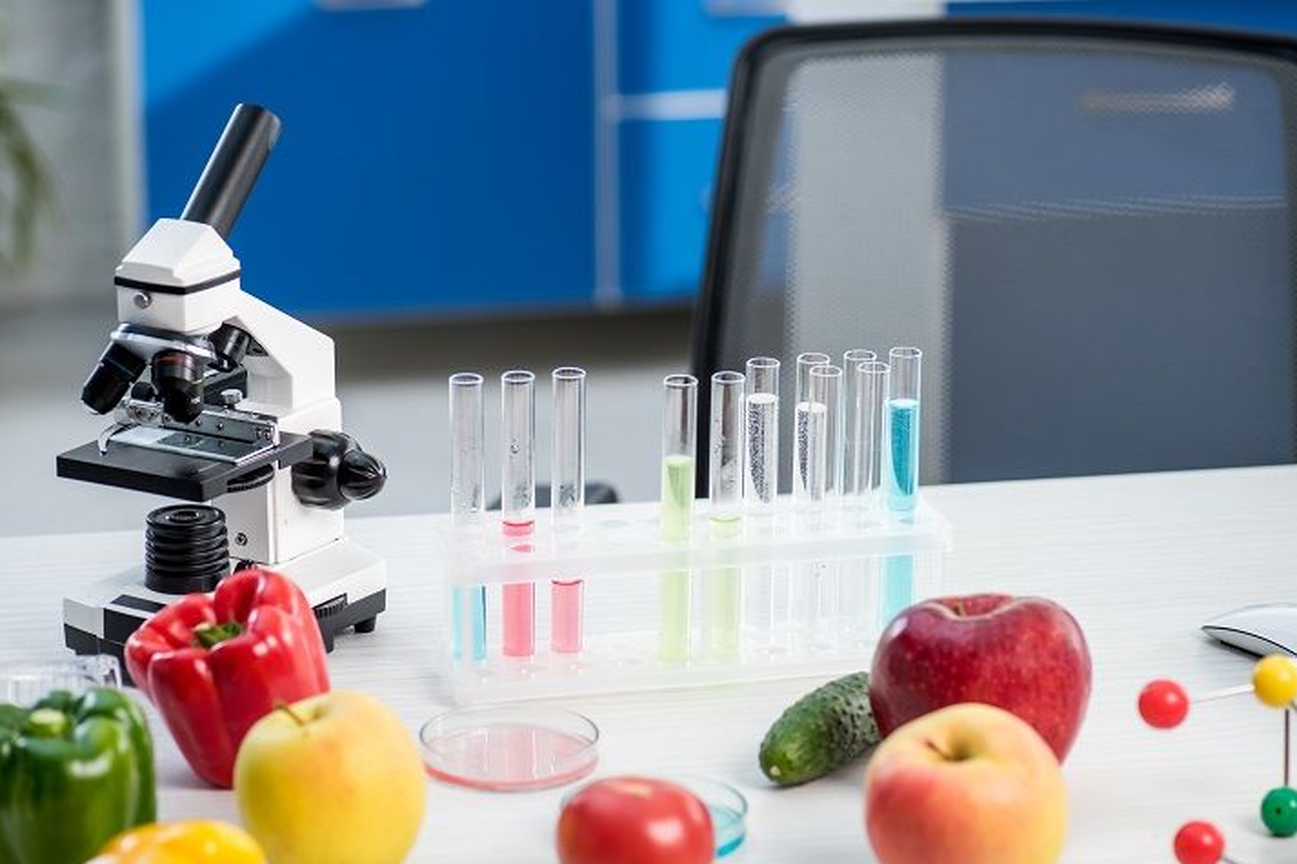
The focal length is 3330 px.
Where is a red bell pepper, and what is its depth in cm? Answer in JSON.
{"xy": [228, 664], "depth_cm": 141.9}
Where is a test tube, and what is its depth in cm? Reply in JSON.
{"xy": [761, 492], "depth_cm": 156.9}
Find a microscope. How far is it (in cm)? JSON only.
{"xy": [221, 426], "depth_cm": 159.4}
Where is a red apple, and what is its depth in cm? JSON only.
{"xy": [985, 664], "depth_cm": 140.6}
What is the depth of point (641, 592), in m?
1.671
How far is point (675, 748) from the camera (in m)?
1.488
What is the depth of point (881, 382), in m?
1.564
